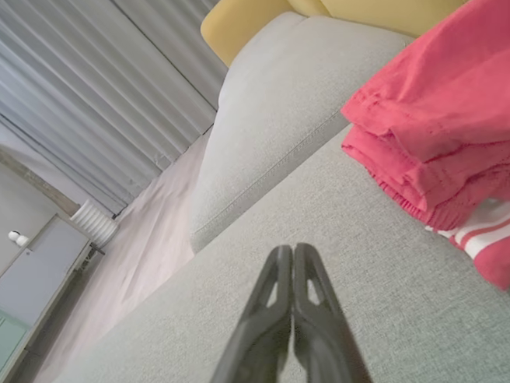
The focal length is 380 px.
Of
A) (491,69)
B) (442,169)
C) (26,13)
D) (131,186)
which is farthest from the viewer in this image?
(131,186)

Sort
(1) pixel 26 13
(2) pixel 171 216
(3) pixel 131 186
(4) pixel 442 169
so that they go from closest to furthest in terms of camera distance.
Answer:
1. (4) pixel 442 169
2. (2) pixel 171 216
3. (1) pixel 26 13
4. (3) pixel 131 186

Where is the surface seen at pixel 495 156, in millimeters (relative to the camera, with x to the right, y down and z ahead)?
(107, -16, 162)

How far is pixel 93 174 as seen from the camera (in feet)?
13.705

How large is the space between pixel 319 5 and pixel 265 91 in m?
0.806

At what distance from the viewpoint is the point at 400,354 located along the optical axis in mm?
175

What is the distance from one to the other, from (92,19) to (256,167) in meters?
3.515

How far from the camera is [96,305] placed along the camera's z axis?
7.499ft

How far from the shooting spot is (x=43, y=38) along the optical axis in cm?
362.7

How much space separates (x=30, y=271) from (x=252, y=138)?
2429 mm

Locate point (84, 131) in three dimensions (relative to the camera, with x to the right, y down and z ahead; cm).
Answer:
(-167.2, -58.3, 398.6)

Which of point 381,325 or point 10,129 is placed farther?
point 10,129

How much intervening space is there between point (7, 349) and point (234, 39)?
7.848 feet

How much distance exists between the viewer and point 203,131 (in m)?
3.967

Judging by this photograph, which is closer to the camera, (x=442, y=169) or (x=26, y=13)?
(x=442, y=169)

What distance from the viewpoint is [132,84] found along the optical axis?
149.68 inches

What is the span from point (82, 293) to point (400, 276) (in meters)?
3.001

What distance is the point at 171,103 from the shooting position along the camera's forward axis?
3.867 metres

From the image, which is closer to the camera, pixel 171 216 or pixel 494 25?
pixel 494 25

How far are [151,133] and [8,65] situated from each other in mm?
1345

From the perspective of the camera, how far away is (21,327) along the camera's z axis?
228.9cm

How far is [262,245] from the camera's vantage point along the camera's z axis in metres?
0.349

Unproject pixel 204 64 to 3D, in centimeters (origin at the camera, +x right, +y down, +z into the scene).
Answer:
(-45.9, -117.5, 373.9)
